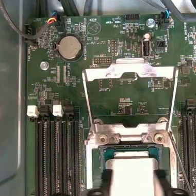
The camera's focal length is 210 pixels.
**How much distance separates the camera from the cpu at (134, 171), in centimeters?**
Looks like 15.7 centimeters.

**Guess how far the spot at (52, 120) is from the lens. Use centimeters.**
Roughly 17.8 centimeters.

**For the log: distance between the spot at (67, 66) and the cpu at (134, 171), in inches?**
Somewhere around 4.1 inches.

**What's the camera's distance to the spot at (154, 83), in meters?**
I'd say 0.173 meters.

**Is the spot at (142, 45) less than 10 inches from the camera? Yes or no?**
Yes

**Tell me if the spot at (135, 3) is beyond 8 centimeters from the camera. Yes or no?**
Yes

